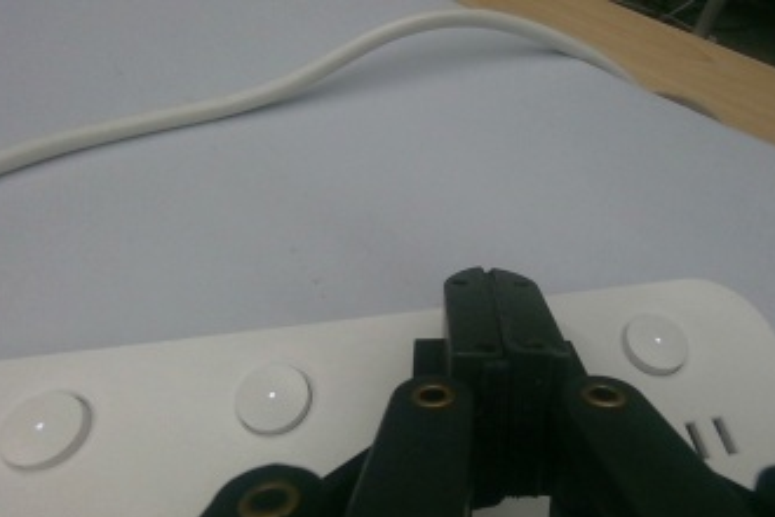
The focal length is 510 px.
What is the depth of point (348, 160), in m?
0.183
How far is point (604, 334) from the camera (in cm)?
11.6
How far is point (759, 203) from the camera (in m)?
0.188
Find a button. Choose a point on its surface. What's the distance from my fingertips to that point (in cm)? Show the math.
Where the fingertips would meet: at (469, 321), depth ≈ 11.2 cm
Button: at (48, 426), depth ≈ 9.5 cm
Forward = object depth − fingertip depth = 9.5 − 11.2 = -1.7 cm
Right of the fingertips ≈ -8.0 cm
Down from the fingertips ≈ 1.9 cm
Straight-line distance = √(forward² + right² + down²) = √((-1.7)² + (-8.0)² + 1.9²) = 8.4 cm
